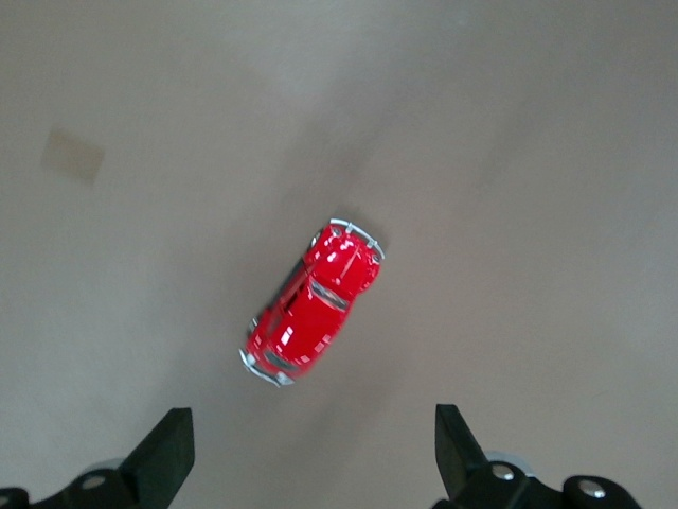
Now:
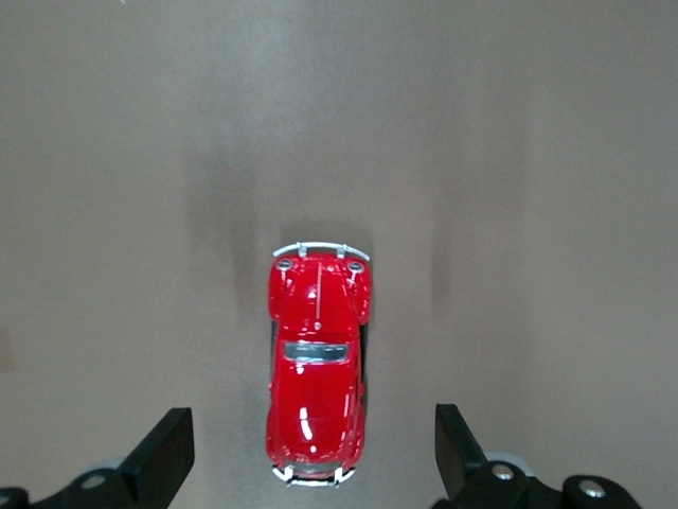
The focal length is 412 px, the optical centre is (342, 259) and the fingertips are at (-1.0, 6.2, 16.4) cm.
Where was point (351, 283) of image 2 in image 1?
[368, 267]
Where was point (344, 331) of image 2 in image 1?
[350, 294]
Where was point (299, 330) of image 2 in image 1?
[325, 278]
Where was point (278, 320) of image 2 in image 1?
[311, 264]
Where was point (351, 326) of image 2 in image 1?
[355, 293]
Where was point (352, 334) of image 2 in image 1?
[353, 298]
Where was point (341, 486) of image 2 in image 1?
[280, 386]
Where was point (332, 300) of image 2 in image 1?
[354, 272]
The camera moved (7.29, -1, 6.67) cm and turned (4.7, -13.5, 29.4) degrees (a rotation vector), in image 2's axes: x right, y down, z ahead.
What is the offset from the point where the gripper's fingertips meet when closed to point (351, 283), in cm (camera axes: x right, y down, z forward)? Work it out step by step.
Match in image 1: (368, 267)
Lens distortion: small
Corrected for the turn = (368, 267) rotated by (-4.7, 13.5, -29.4) degrees = (474, 261)
Disparity in x = 474 − 351 = 123 px
Pixels from centre = 474 − 342 = 132 px
Depth = (focal length × move right − pixels from centre × move ahead) ÷ disparity = (412 × 7.29 − 132 × 6.67) ÷ 123 = (3003.48 − 880.44) ÷ 123 = 2123.04 ÷ 123 = 17.3 cm
Right of the camera = (x − centre x) × depth ÷ focal length = (351 − 342) × 17.3 ÷ 412 = 0.4 cm
Down from the camera = (y − centre y) × depth ÷ focal length = (283 − 259) × 17.3 ÷ 412 = 1.0 cm
Offset = (right, down, depth) − fingertips = (0.4, 1.0, 17.3) − (-1.0, 6.2, 16.4) = (1.4, -5.2, 0.9) cm
Between the fingers? no
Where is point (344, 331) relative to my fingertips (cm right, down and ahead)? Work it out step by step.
Match in image 1: (350, 294)
Lens distortion: small
Corrected for the turn = (350, 294) rotated by (-4.7, 13.5, -29.4) degrees = (472, 295)
Disparity in x = 472 − 344 = 128 px
Pixels from centre = 472 − 342 = 130 px
Depth = (focal length × move right − pixels from centre × move ahead) ÷ disparity = (412 × 7.29 − 130 × 6.67) ÷ 128 = (3003.48 − 867.1) ÷ 128 = 2136.38 ÷ 128 = 16.7 cm
Right of the camera = (x − centre x) × depth ÷ focal length = (344 − 342) × 16.7 ÷ 412 = 0.1 cm
Down from the camera = (y − centre y) × depth ÷ focal length = (331 − 259) × 16.7 ÷ 412 = 2.9 cm
Offset = (right, down, depth) − fingertips = (0.1, 2.9, 16.7) − (-1.0, 6.2, 16.4) = (1.1, -3.3, 0.3) cm
Between the fingers? no
